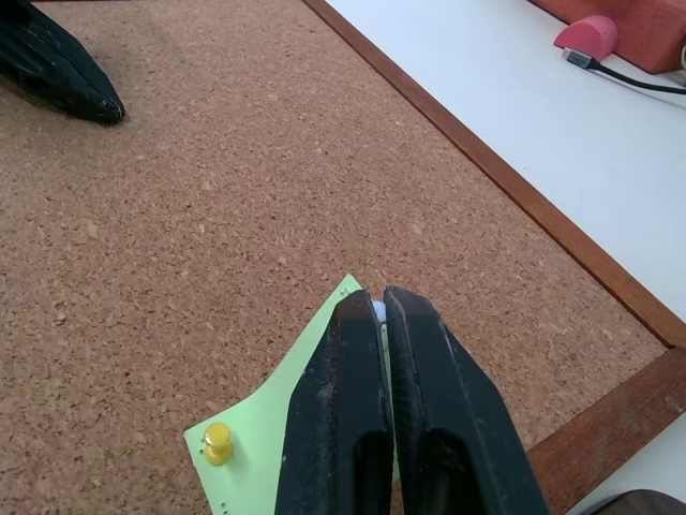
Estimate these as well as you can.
From the viewpoint of this photo, pixel (628, 313) is 182 mm away.
From where the picture was taken, pixel (432, 164) is about 229 mm away.
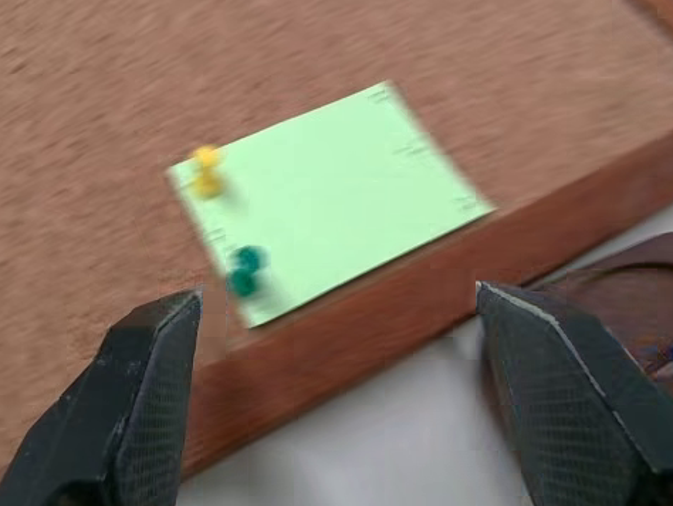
From the viewpoint of this photo, pixel (595, 118) is 182 mm away.
From where the picture was taken, pixel (135, 437) is about 66 mm away.
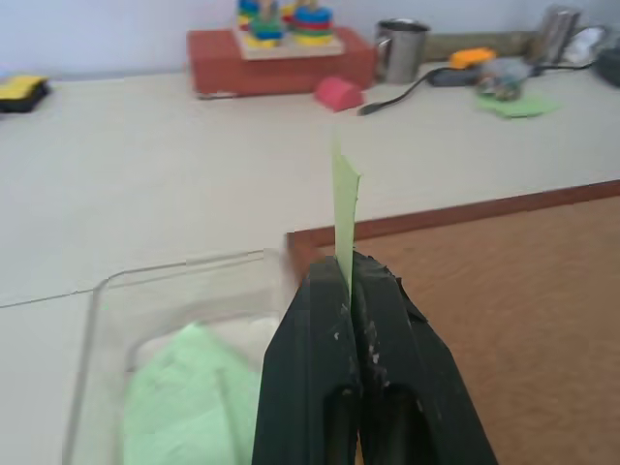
From the viewpoint of this photo, pixel (575, 356) is 236 mm away.
From where the picture was taken, pixel (593, 297) is about 272 mm away.
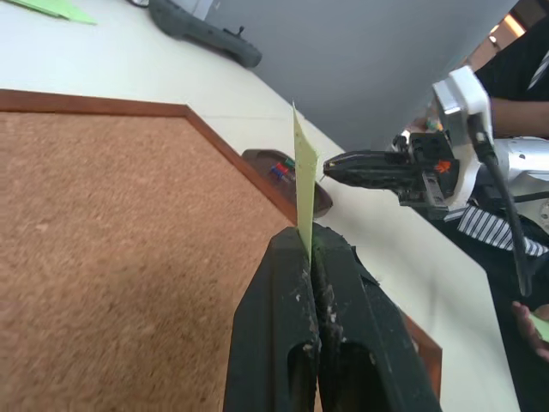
From the viewpoint of this photo, pixel (417, 181) is 301 mm away.
From where the picture was taken, pixel (281, 184) is about 321 mm away.
